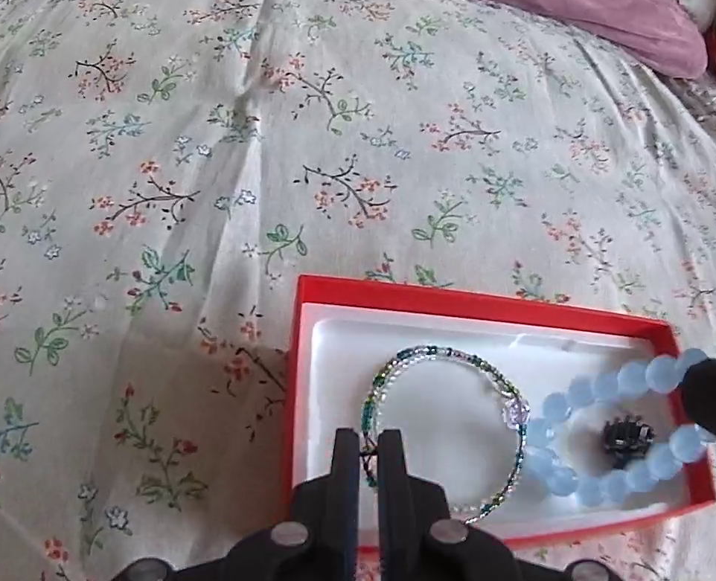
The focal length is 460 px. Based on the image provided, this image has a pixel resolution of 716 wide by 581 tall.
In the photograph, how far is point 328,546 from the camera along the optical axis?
0.072m

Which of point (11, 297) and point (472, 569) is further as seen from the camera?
point (11, 297)

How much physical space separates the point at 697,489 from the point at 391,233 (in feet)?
0.661

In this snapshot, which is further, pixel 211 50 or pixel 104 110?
pixel 211 50

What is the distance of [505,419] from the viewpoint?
6.46 inches

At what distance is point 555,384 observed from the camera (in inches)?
6.95

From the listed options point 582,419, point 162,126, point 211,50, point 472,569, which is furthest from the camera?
point 211,50

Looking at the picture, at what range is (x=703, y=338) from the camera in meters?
0.257

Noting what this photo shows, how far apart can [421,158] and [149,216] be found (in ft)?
0.548

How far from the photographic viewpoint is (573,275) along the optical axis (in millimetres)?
258

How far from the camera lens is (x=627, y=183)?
324 mm

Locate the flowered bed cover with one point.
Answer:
[162,159]

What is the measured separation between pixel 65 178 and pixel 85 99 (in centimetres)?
9.3

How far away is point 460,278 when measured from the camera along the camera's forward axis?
0.792 feet

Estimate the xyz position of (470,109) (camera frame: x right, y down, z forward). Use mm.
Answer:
(82, -135, 315)

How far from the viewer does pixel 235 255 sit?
22.0 centimetres

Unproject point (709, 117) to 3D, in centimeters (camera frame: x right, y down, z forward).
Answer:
(48.7, -25.7, 46.7)

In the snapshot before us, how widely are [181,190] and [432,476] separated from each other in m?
0.190
